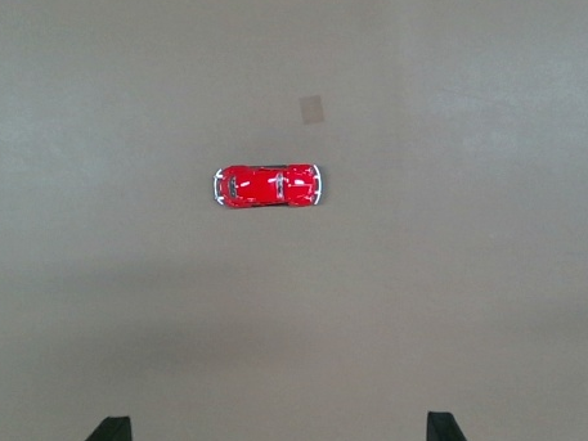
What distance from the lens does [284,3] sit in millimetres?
538

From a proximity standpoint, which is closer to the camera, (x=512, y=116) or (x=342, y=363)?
(x=512, y=116)

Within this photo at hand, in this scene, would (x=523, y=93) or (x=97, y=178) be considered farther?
(x=97, y=178)

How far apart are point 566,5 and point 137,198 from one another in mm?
507

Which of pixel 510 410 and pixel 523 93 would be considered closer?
pixel 523 93

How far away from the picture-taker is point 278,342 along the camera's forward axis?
57.3 centimetres

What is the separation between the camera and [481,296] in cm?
55.0

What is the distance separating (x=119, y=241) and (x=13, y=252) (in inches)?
4.95

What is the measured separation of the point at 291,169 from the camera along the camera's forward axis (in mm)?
526

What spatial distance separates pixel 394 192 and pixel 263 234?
0.15m

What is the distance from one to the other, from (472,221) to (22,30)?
0.54m

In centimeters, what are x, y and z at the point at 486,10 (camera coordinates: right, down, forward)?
(20.3, -22.1, 52.1)

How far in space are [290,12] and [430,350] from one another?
1.328 ft

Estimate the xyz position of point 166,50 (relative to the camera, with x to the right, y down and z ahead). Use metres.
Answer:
(-0.138, -0.184, 0.551)

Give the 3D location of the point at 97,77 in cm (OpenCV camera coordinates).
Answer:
(-21.5, -15.6, 55.8)

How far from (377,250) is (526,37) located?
276mm

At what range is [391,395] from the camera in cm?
56.8

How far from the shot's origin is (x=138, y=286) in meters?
0.58

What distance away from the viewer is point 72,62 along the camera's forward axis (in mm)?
559

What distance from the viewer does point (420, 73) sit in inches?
20.95

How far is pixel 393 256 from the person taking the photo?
0.56 metres
